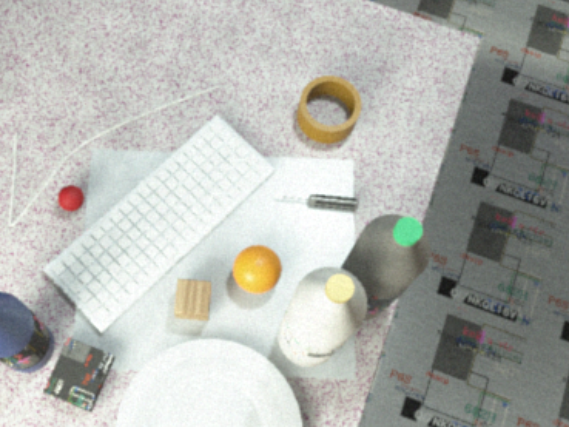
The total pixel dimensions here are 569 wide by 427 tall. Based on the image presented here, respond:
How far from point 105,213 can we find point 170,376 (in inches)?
10.31

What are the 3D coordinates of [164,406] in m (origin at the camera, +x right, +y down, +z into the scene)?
(-0.169, 0.270, 1.150)

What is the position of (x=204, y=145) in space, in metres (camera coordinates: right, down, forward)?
(-0.124, -0.105, 1.266)

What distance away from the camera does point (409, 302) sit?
2053 millimetres

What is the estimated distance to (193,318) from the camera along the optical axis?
3.880ft

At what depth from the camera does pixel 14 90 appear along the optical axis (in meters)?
1.28

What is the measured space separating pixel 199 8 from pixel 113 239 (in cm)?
42.4

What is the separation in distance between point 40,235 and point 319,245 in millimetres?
420

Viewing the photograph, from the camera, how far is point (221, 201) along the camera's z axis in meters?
1.24

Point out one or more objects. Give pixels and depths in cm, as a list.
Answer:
- block (193, 299): 115.6 cm
- bottle (6, 330): 95.7 cm

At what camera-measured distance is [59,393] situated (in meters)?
1.12

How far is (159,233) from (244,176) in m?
0.16

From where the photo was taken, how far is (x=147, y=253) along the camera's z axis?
120.3cm

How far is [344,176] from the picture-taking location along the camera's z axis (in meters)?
1.29

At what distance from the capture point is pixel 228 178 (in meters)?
1.25
